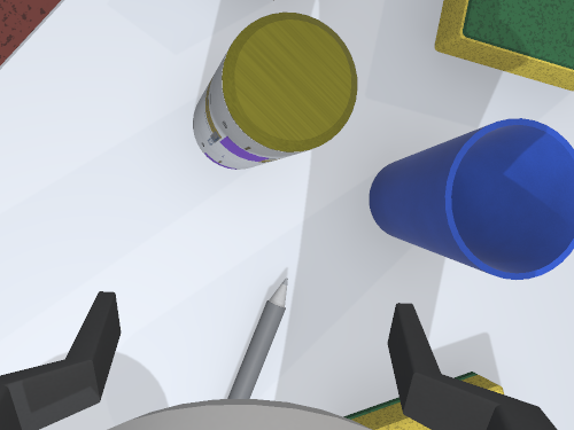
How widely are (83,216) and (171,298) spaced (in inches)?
2.75

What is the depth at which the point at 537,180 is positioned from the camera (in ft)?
0.967

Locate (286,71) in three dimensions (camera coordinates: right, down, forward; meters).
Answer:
(0.000, -0.053, 0.213)

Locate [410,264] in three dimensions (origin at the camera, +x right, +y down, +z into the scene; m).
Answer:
(0.079, 0.032, 0.373)

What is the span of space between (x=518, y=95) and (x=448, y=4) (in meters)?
0.079

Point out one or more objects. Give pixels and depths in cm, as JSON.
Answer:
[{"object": "cup", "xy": [493, 198], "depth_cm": 32.8}, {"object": "sponge", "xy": [535, 9], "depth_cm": 34.5}, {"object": "can", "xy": [276, 93], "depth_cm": 21.2}, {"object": "marker", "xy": [260, 344], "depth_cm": 33.8}]

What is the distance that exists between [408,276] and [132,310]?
6.80 inches

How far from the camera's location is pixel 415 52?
0.370m

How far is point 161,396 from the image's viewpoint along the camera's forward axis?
33.6 centimetres

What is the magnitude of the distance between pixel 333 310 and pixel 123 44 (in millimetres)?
203

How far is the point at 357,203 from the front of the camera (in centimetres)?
36.3

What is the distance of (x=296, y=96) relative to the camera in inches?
8.42

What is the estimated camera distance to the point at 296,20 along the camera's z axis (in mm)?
213

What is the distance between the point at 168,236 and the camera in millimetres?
335

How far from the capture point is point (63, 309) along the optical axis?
1.055ft
